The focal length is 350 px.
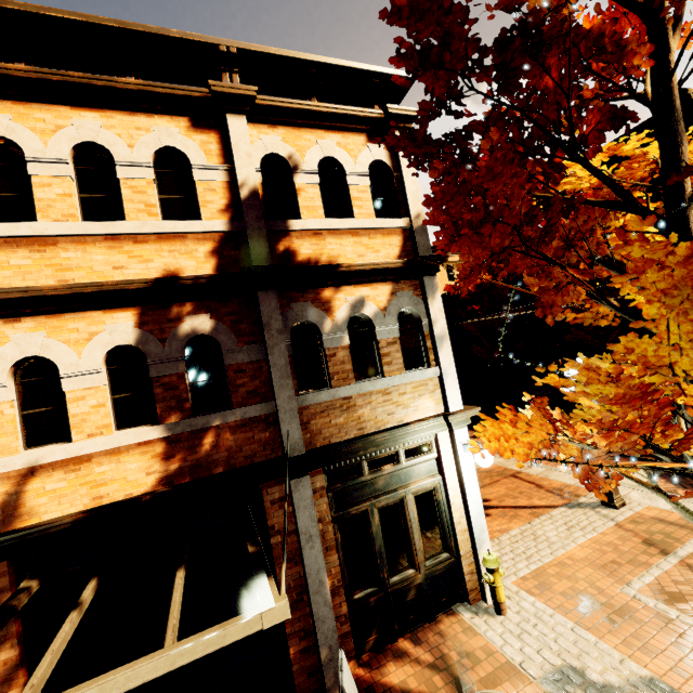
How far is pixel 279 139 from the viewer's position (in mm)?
5734

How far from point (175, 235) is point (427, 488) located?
5857mm

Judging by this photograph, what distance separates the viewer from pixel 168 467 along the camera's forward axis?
473 cm

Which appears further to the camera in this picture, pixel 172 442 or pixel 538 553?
pixel 538 553

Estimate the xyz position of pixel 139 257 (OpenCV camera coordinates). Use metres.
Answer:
(-2.87, -1.24, 4.80)

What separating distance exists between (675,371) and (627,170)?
262 cm

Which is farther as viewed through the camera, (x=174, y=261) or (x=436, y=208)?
(x=174, y=261)

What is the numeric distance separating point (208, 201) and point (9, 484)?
4416 millimetres

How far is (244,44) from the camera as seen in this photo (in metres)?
5.29

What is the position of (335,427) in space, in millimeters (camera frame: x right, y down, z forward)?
(-182, 1294, 5559)

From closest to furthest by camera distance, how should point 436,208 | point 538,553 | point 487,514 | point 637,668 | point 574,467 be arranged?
point 574,467 < point 436,208 < point 637,668 < point 538,553 < point 487,514

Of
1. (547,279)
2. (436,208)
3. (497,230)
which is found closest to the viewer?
(497,230)

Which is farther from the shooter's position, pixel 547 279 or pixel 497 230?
pixel 547 279

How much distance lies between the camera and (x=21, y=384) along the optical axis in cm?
439

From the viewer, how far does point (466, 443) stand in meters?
6.21

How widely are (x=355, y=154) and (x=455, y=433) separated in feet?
17.6

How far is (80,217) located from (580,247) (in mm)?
6258

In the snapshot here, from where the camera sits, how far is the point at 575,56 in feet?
9.34

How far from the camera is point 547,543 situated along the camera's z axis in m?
7.48

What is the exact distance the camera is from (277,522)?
517cm

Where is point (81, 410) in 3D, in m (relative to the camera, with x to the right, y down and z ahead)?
(-3.40, 0.83, 4.45)

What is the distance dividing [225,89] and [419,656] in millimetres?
9097

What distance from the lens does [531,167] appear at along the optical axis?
2682 millimetres
